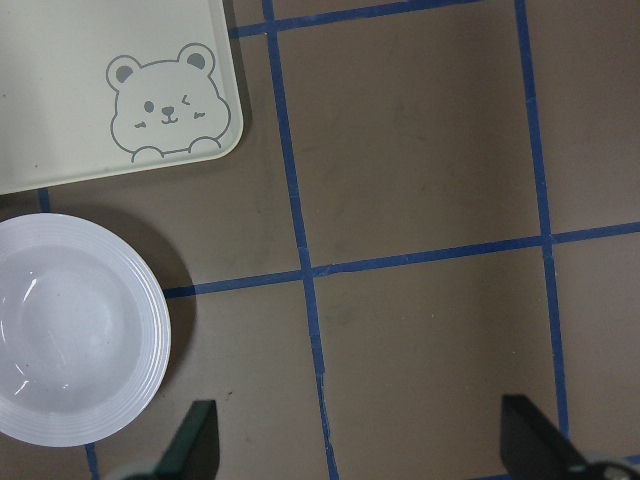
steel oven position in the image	Steel oven not found.
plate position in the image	(75, 330)
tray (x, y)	(109, 90)
